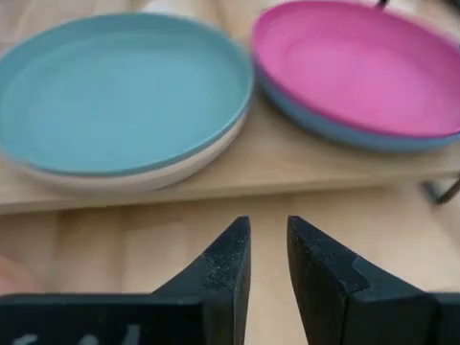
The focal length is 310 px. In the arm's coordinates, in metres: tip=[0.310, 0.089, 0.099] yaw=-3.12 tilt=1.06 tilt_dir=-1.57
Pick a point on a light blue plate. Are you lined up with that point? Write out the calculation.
Light blue plate: pixel (117, 92)
Spot straight below the gripper: (253, 320)
Offset right in the picture ≈ -0.114 m
Offset up in the picture ≈ 0.165 m
Picture right, in the arm's axes = (cos(yaw), sin(yaw)) = (cos(-3.12), sin(-3.12)) = (-1.000, -0.022)
Picture up, in the arm's axes = (-sin(yaw), cos(yaw)) = (0.022, -1.000)
Move = offset right × picture right + offset up × picture up = -0.114 × (-1.000, -0.022) + 0.165 × (0.022, -1.000) = (0.118, -0.162) m
New position = tip + move = (0.310, 0.089) + (0.118, -0.162) = (0.428, -0.073) m
Distance to move = √(0.118² + (-0.162)²) = 0.200 m
Lined up (within 0.02 m)? 0.200 ≥ 0.02, so no
